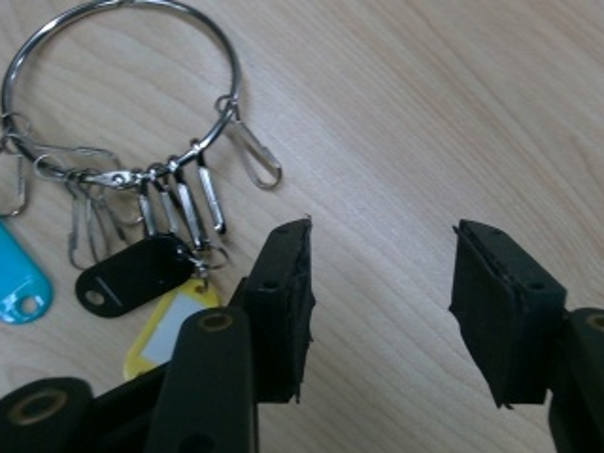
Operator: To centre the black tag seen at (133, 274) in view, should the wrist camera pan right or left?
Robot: left
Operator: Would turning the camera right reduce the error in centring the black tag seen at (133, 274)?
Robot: no
